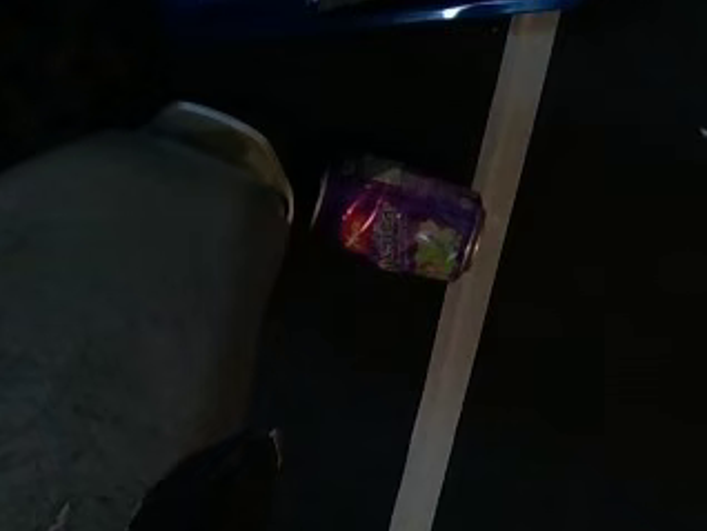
1. Along its longest axis, how long is the crushed purple can?
(1) 0.035 m
(2) 0.060 m
(3) 0.105 m
3
2. I'd like the distance from the camera to the crushed purple can.
(1) 0.191 m
(2) 0.325 m
(3) 0.553 m
(4) 0.941 m
3
3. I'm curious how wide the crushed purple can is.
(1) 0.018 m
(2) 0.034 m
(3) 0.065 m
(4) 0.122 m
3
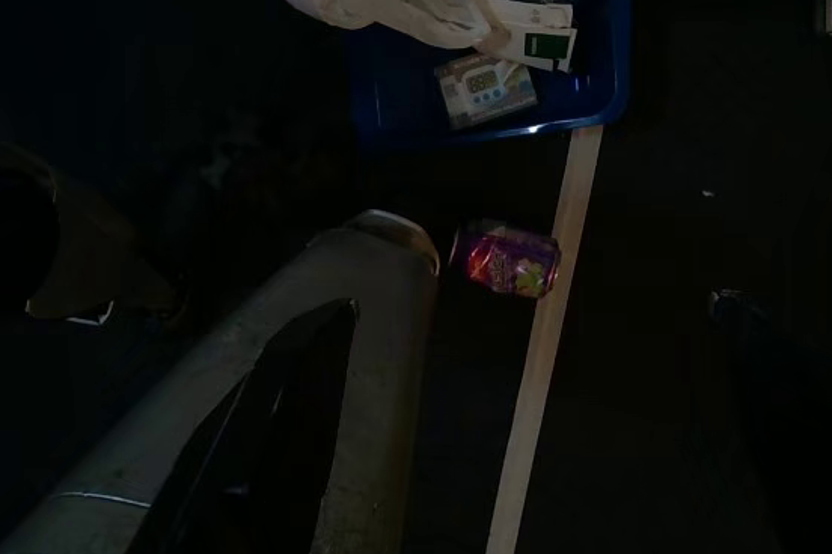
4. I'd like the distance from the camera to the crushed purple can.
(1) 0.389 m
(2) 0.580 m
2
